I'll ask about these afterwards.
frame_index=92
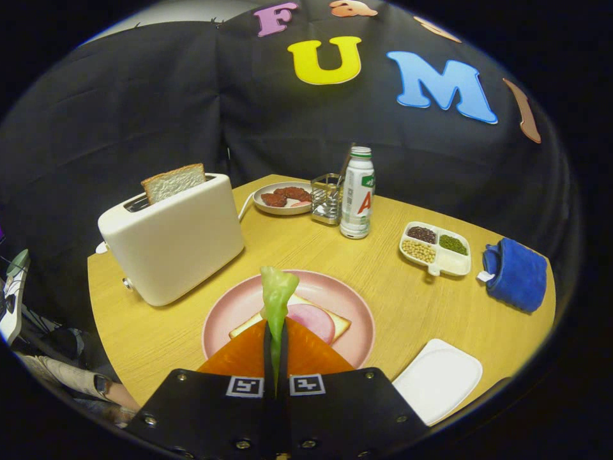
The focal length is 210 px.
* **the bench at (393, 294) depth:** 0.287m
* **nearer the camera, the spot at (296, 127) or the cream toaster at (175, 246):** The cream toaster at (175, 246)
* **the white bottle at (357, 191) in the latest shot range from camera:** 0.377m
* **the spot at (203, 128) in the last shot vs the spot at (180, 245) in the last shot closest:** The spot at (180, 245) in the last shot
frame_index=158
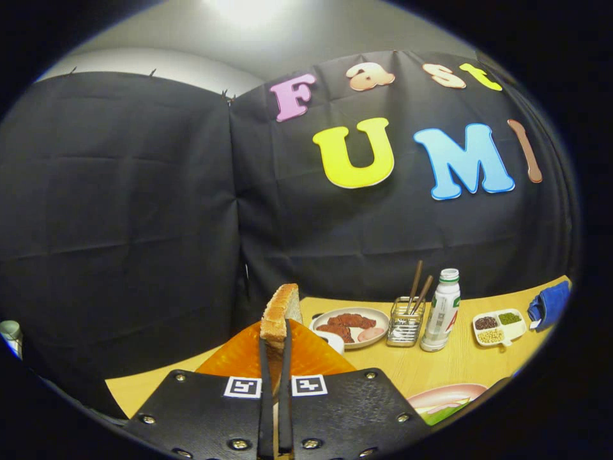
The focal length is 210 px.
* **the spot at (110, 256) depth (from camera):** 0.495m
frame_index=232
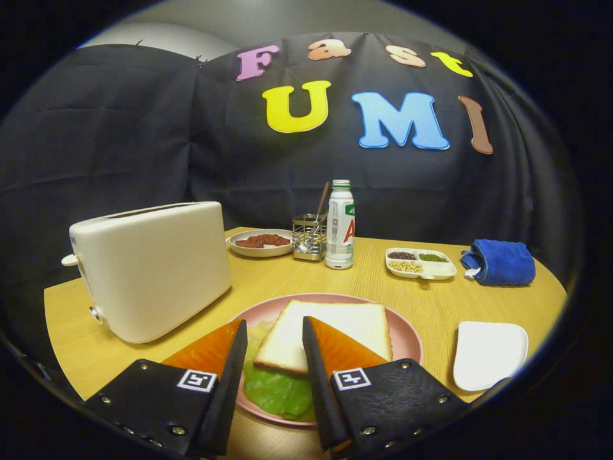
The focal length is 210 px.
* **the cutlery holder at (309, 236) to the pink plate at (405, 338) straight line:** 0.351m
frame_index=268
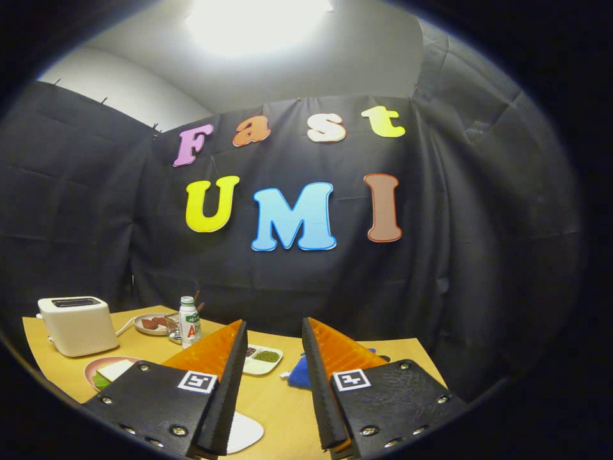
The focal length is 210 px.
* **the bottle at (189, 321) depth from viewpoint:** 0.444m
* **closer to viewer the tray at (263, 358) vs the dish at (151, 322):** The tray
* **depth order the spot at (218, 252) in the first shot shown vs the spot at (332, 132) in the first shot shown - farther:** The spot at (332, 132) in the first shot shown
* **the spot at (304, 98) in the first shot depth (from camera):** 0.673m
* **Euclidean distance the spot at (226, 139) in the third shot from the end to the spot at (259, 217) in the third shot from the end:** 0.562m
